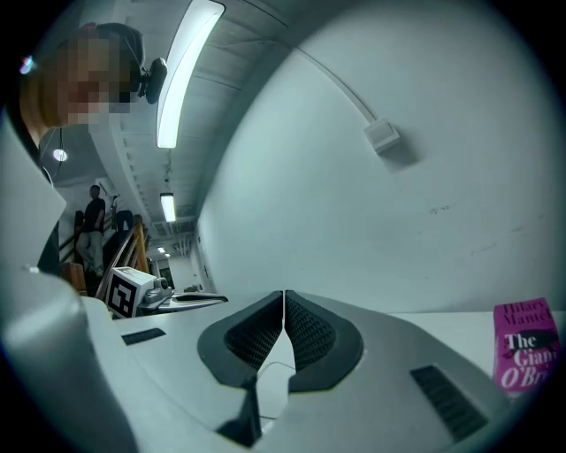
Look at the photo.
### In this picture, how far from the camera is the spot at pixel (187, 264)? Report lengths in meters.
4.15 meters.

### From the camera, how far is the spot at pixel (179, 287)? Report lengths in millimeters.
3577 millimeters.

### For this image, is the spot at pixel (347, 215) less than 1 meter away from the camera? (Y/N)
Y.

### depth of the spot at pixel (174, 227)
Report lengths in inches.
113 inches.

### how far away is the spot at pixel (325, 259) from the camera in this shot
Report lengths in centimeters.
55 centimeters.

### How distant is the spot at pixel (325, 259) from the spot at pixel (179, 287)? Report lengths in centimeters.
510 centimeters.

